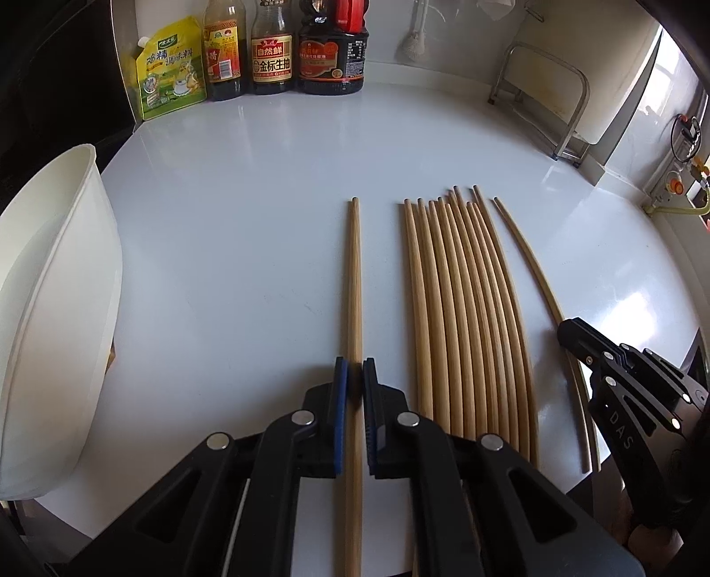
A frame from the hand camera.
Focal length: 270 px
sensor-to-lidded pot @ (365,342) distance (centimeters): can't see any lidded pot
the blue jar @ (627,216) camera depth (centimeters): no blue jar in this image
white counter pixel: (249,187)
